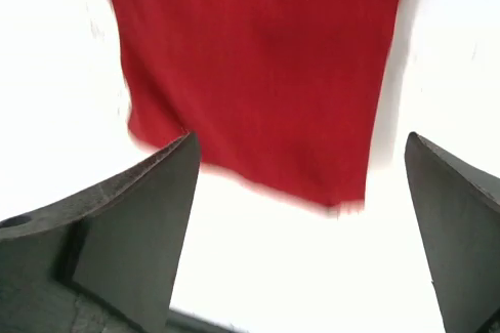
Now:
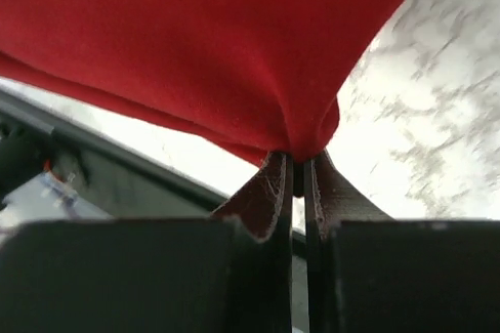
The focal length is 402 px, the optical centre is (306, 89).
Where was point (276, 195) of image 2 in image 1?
on the gripper
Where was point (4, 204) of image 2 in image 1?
out of view
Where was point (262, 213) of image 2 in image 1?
on the gripper
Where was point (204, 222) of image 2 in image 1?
on the gripper
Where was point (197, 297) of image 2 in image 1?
on the gripper
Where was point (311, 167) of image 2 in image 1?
on the gripper
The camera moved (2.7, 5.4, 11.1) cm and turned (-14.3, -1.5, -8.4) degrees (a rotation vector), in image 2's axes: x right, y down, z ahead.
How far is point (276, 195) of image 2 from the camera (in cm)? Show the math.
In image 1: it moves with the camera, so can't triangulate
Depth ≈ 9.0 cm
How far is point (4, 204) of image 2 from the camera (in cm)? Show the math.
In image 1: out of view, so can't triangulate
Depth ≈ 47.1 cm
